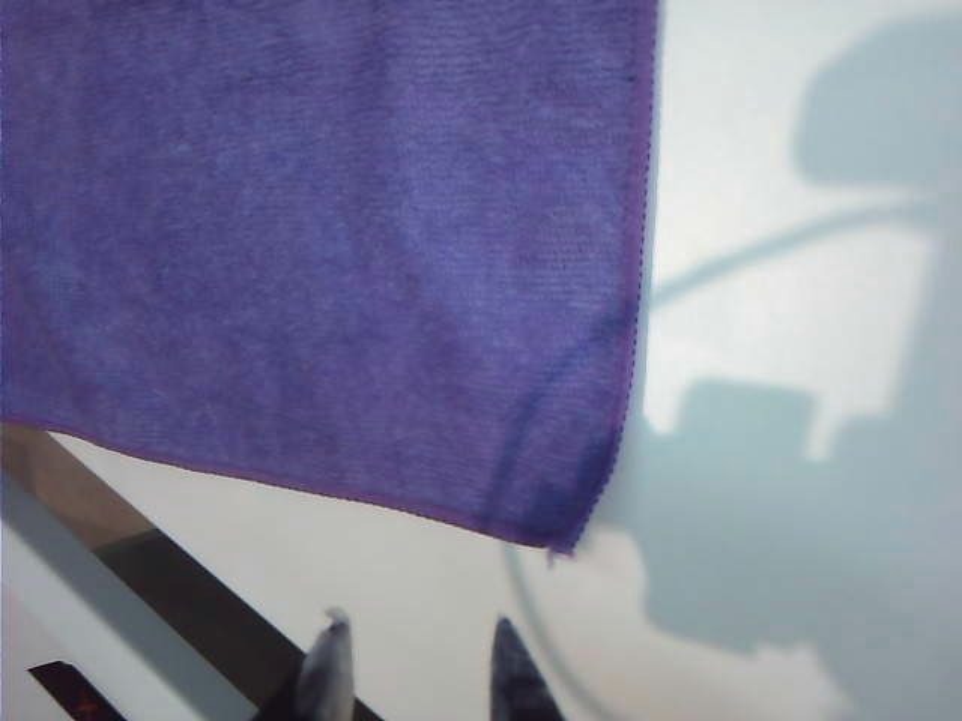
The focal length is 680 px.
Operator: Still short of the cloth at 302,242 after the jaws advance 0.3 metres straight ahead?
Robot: no
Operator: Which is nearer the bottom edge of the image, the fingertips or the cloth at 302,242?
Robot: The fingertips are nearer the bottom of the image than the cloth at 302,242.
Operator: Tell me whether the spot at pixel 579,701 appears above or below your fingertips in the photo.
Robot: In the photo, the spot at pixel 579,701 is below the fingertips.
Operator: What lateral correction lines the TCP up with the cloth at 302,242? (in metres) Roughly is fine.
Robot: Probably 0.05 metres left.
